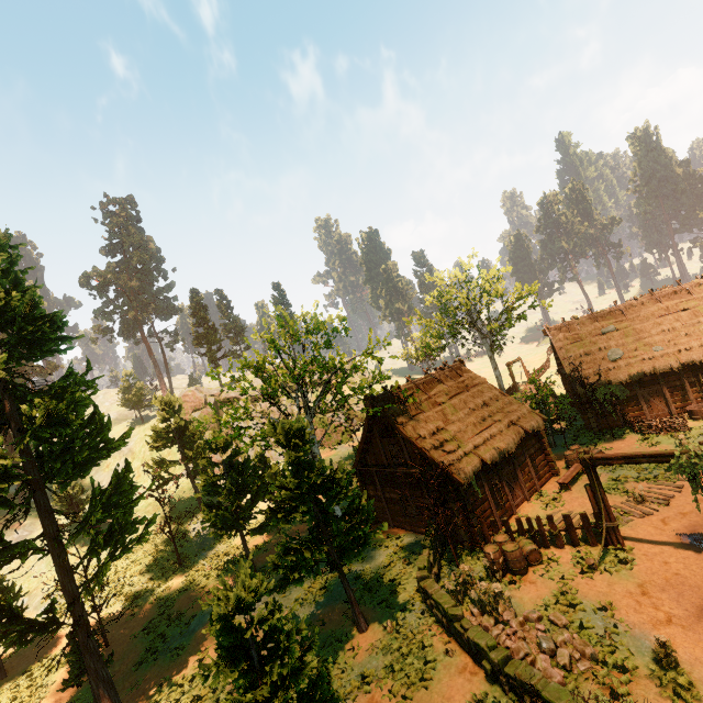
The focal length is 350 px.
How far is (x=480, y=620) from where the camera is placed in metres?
12.0

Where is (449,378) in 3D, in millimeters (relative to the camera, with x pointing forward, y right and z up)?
(22672, 6341, -1736)

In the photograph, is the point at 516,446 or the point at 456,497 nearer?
the point at 456,497

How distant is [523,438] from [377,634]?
12421mm

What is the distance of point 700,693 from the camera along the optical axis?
8.12 meters

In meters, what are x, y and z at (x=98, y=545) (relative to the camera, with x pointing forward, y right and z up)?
(14.32, -10.32, -7.90)

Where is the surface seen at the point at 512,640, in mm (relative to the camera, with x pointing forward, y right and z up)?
(10703, 4900, -8813)

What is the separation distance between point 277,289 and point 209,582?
5377 centimetres

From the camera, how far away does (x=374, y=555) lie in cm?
1872

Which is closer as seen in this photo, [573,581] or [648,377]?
[573,581]

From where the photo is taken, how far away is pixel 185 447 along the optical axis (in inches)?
1262

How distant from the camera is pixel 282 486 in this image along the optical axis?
42.4ft

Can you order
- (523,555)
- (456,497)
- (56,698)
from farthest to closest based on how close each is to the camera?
(56,698), (456,497), (523,555)

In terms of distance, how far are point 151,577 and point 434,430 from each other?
2384 cm

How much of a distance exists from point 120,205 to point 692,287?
8413cm

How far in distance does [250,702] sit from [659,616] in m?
11.5

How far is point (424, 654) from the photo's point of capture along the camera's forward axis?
37.8 ft

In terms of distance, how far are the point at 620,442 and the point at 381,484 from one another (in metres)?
15.3

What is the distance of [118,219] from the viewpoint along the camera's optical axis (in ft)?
218

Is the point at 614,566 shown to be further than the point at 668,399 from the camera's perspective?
No

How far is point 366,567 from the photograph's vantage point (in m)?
17.7

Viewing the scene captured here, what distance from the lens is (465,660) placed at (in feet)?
35.6

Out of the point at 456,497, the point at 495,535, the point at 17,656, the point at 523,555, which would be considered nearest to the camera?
the point at 523,555
